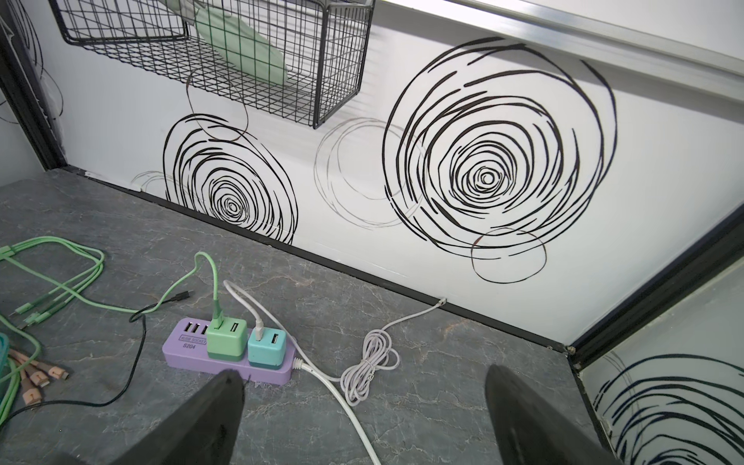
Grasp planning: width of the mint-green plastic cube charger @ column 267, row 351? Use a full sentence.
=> Measured across, the mint-green plastic cube charger @ column 267, row 351 comes to 4.4 cm.
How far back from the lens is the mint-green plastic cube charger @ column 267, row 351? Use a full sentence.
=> The z-distance from the camera to the mint-green plastic cube charger @ column 267, row 351 is 30.5 cm.
